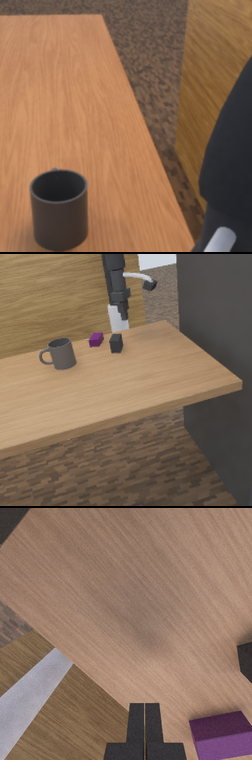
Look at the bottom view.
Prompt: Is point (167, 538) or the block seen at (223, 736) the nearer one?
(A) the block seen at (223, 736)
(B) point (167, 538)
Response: B

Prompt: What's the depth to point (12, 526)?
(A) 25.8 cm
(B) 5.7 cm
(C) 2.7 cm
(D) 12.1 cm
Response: A

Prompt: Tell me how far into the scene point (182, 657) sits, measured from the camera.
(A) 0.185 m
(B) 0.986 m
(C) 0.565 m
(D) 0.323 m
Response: A

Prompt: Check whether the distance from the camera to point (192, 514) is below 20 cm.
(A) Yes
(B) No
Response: A

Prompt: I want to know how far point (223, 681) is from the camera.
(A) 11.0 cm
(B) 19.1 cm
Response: B

